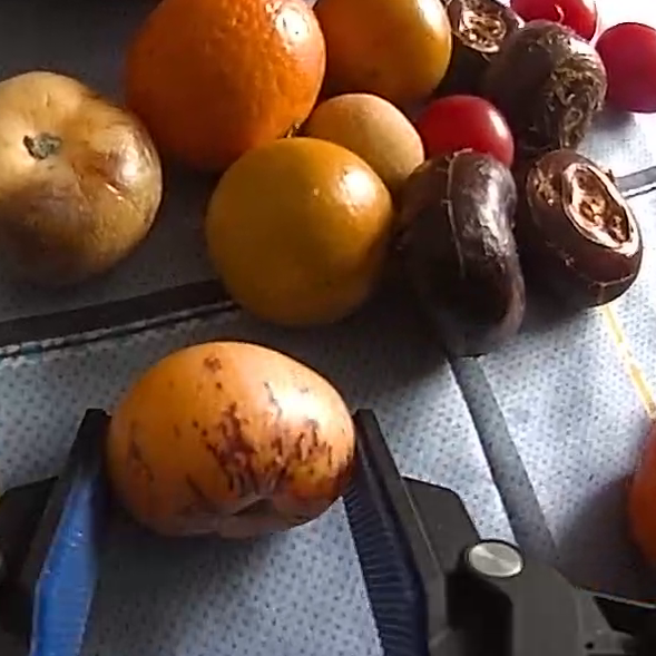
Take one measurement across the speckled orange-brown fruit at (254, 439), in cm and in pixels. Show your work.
True span: about 4.0 cm
Edge pixels: (105, 439), (354, 439)
Span in pixels = 354 - 105 = 249 px
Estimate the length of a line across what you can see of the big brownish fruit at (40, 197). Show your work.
True span: about 3.8 cm
Edge pixels: (0, 264), (102, 97)
Span in pixels = sqrt((102 - 0)^2 + (264 - 97)^2) = 196 px
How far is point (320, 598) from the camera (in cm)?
12.0
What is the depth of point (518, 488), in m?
0.137
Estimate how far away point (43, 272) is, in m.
0.125
